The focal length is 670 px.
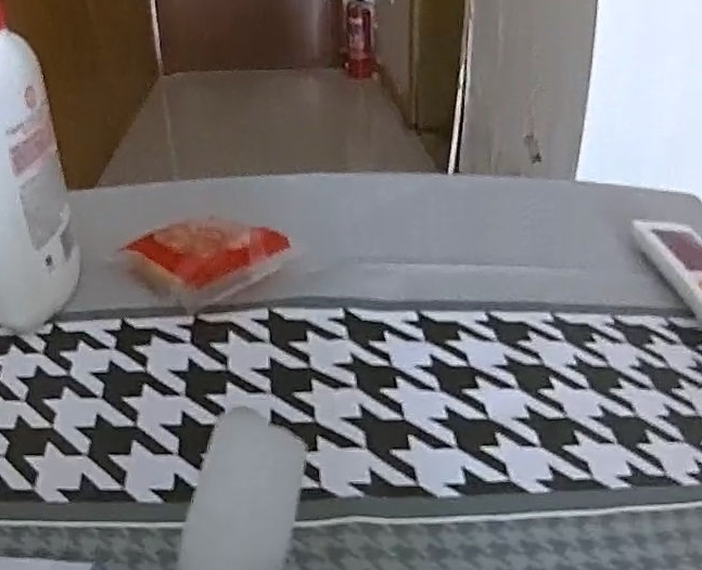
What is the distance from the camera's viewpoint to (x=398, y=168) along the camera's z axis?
2459 millimetres

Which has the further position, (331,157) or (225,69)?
(225,69)

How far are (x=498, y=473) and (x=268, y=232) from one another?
16.6cm

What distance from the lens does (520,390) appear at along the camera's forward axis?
0.282 m

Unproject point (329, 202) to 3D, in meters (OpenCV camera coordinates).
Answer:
(-0.013, -0.053, 0.426)

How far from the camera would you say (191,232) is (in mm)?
340

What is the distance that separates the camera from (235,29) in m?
3.525

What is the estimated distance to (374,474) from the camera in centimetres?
23.7

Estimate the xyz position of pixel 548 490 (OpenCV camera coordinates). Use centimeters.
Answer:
(7.6, 7.3, 23.5)

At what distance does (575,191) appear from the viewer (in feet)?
1.556

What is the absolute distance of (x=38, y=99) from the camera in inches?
11.04

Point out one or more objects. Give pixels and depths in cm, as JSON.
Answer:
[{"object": "counter", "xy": [433, 230], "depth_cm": 40.1}, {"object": "frosted translucent strip", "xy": [232, 555], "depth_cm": 12.2}]

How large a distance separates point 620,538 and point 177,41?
3756 mm

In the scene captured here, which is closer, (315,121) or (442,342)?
(442,342)

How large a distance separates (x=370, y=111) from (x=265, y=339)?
2847 mm

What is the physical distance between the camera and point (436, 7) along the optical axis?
8.265 ft

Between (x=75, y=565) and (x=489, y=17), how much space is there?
1.814 meters

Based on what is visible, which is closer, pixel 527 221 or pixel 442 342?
pixel 442 342
